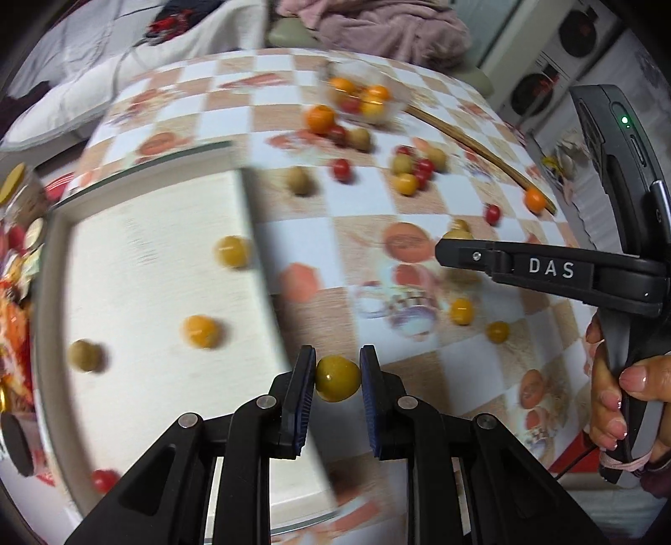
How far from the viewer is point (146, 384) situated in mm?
136

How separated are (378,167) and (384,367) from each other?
0.199 m

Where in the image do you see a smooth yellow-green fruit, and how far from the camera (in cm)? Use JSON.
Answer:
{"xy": [338, 378], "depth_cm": 10.8}

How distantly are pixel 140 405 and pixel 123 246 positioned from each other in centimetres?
13.1

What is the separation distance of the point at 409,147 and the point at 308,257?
0.202 meters

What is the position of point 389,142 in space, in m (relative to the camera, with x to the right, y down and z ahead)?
(0.063, -0.175, 0.275)

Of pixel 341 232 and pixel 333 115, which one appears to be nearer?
pixel 341 232

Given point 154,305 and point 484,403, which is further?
point 484,403

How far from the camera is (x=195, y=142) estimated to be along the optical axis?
0.722 feet

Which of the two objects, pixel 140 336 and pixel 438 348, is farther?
pixel 438 348

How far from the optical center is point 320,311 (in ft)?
0.614

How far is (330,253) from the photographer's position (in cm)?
20.5

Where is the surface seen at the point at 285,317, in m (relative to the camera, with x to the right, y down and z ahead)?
(-0.037, 0.022, 0.181)

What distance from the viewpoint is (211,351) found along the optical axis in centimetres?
15.7

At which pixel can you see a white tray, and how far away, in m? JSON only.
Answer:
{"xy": [139, 260], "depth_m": 0.163}

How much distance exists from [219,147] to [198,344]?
16.3 centimetres

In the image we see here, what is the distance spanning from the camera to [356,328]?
18.8 centimetres

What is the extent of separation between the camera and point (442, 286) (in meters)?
0.217

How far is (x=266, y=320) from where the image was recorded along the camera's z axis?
0.174 metres
